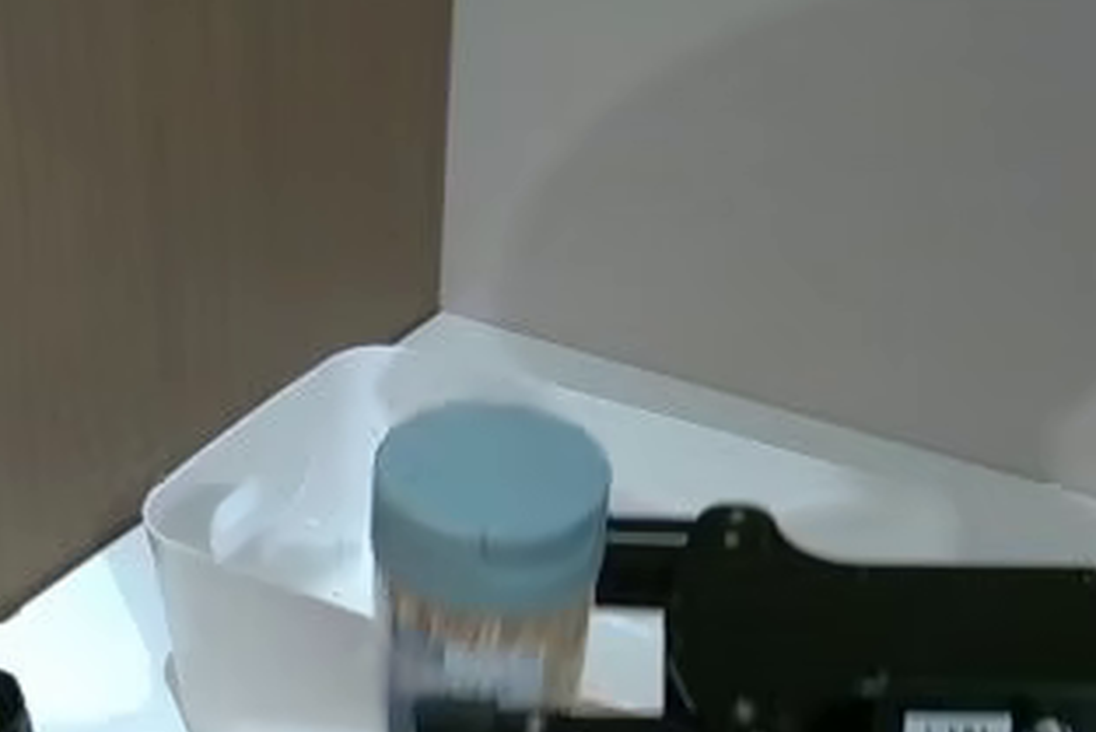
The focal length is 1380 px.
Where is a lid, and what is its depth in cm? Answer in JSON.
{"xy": [484, 488], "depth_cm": 27.8}
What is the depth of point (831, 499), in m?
0.599
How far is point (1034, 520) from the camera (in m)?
0.770
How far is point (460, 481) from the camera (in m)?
0.280
